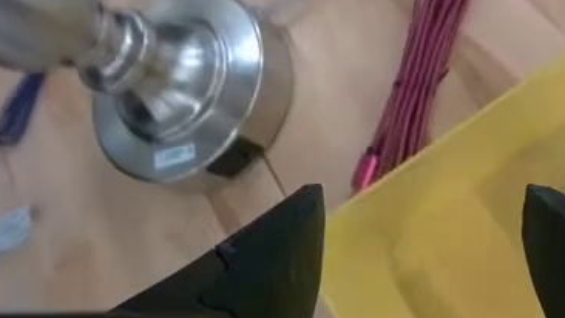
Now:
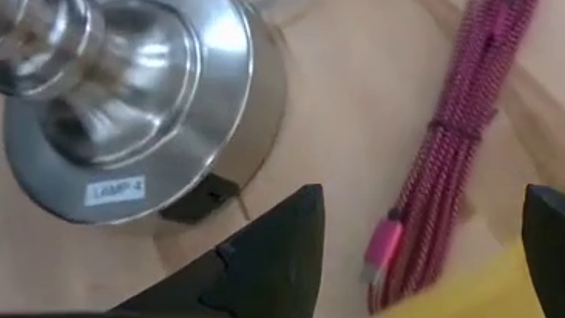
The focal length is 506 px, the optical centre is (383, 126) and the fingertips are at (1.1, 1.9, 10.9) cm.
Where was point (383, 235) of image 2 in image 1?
[363, 166]
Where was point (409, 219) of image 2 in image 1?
[382, 154]
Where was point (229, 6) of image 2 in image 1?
[244, 17]
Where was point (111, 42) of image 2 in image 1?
[162, 49]
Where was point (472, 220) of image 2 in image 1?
[429, 147]
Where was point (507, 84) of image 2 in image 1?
[455, 49]
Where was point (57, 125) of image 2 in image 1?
[130, 111]
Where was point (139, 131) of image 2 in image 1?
[186, 112]
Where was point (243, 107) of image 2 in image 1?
[257, 91]
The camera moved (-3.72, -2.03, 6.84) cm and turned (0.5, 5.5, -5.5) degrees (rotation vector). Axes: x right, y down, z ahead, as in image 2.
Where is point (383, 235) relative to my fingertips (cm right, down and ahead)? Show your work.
Match in image 1: (363, 166)
Lens distortion: small
Corrected for the turn = (363, 166) rotated by (-0.5, -5.5, 5.5) degrees = (310, 166)
Shift in x = 310 - 383 = -73 px
Pixels from centre = 310 - 383 = -73 px
Depth = (focal length * move right - pixels from centre * move ahead) / shift = (506 * (-3.72) - (-73) * 6.84) / (-73) = (-1882.32 - (-499.32)) / (-73) = -1383 / (-73) = 18.9 cm
Right of the camera = (x - centre x) * depth / focal length = (383 - 383) * 18.9 / 506 = 0.0 cm
Down from the camera = (y - centre y) * depth / focal length = (235 - 126) * 18.9 / 506 = 4.1 cm
Offset = (right, down, depth) - fingertips = (0.0, 4.1, 18.9) - (1.1, 1.9, 10.9) = (-1.1, 2.2, 8.0) cm
If I closed now, would that point be between the fingertips? no
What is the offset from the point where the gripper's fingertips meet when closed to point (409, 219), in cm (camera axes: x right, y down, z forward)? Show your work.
Match in image 1: (382, 154)
Lens distortion: small
Corrected for the turn = (382, 154) rotated by (-0.5, -5.5, 5.5) degrees = (330, 156)
Shift in x = 330 - 409 = -79 px
Pixels from centre = 330 - 383 = -53 px
Depth = (focal length * move right - pixels from centre * move ahead) / shift = (506 * (-3.72) - (-53) * 6.84) / (-79) = (-1882.32 - (-362.52)) / (-79) = -1519.8 / (-79) = 19.2 cm
Right of the camera = (x - centre x) * depth / focal length = (409 - 383) * 19.2 / 506 = 1.0 cm
Down from the camera = (y - centre y) * depth / focal length = (219 - 126) * 19.2 / 506 = 3.5 cm
Offset = (right, down, depth) - fingertips = (1.0, 3.5, 19.2) - (1.1, 1.9, 10.9) = (-0.1, 1.6, 8.3) cm
If I closed now, would that point be between the fingertips? no
